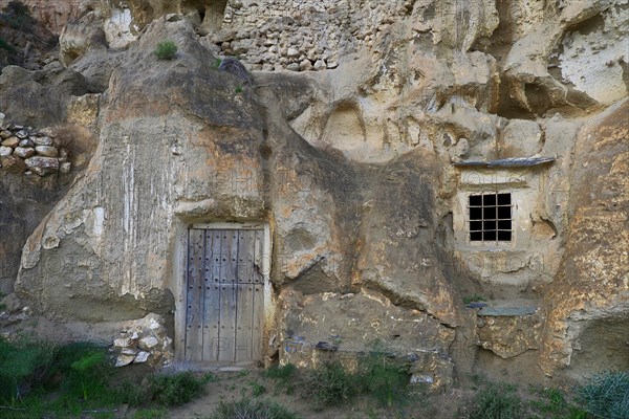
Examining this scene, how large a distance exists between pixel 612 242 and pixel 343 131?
4738mm

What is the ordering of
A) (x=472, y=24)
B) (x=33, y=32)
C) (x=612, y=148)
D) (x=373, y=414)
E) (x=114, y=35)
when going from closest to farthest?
(x=373, y=414) < (x=612, y=148) < (x=472, y=24) < (x=114, y=35) < (x=33, y=32)

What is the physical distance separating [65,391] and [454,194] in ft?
21.5

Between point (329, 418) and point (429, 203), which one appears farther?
point (429, 203)

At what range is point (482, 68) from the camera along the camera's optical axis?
9.12 metres

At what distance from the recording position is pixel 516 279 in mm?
8508

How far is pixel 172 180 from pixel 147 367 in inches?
107

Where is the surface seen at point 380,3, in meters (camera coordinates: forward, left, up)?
(9.89, -1.22, 3.84)

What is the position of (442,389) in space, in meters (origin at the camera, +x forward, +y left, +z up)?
(6.82, -1.65, -2.31)

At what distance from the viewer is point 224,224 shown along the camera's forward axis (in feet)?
28.1

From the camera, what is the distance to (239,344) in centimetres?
843

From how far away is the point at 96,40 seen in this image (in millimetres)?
11539

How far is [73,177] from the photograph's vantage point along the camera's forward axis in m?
9.10

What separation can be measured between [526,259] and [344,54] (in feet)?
16.0

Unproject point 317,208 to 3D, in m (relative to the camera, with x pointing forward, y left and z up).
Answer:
(8.05, -0.04, 0.01)

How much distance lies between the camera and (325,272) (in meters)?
7.89

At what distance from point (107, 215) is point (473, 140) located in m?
5.98

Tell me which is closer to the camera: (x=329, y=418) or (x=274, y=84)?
(x=329, y=418)

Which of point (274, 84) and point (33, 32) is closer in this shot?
point (274, 84)

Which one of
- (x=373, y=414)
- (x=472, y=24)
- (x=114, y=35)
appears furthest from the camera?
(x=114, y=35)

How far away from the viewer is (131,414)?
6426 millimetres

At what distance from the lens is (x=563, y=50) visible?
31.2ft

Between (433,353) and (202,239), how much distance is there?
13.0 feet
